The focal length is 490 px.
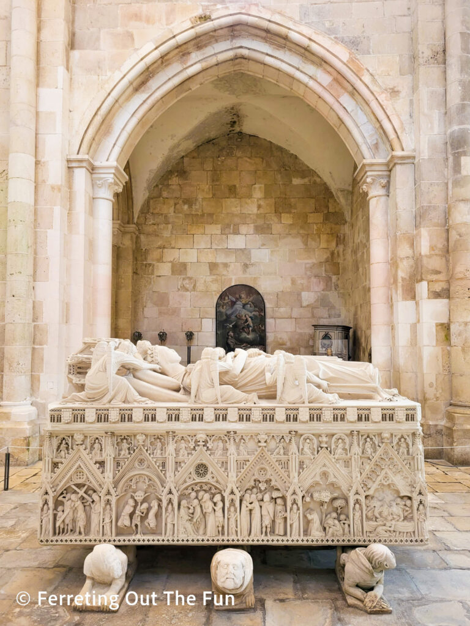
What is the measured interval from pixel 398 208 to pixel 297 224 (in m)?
4.02

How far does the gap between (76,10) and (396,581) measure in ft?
25.0

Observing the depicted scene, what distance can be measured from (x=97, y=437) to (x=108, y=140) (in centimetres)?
488

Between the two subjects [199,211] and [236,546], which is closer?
[236,546]

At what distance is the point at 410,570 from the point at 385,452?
0.80 meters

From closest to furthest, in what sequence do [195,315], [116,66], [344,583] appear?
[344,583] < [116,66] < [195,315]

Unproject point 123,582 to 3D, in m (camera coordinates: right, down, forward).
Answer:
(-0.64, 1.54, 2.78)

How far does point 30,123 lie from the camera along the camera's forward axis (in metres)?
6.20

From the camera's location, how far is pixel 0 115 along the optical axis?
6273 millimetres

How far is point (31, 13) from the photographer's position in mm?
6184

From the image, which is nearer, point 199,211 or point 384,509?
point 384,509

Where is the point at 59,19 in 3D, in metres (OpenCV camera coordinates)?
(-2.30, -3.86, 6.37)

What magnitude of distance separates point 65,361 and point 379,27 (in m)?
6.15

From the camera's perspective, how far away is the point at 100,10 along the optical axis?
21.9ft

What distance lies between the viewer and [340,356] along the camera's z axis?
9.19 meters

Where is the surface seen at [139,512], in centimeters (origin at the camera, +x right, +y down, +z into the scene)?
(-59, 123, 298)

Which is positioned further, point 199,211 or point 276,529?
point 199,211

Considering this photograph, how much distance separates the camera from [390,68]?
21.5ft

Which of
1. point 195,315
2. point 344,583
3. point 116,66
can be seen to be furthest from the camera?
point 195,315

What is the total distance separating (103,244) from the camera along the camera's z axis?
22.2ft

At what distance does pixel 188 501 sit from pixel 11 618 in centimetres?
109

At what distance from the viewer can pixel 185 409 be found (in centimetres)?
307

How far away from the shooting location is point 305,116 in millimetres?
9141
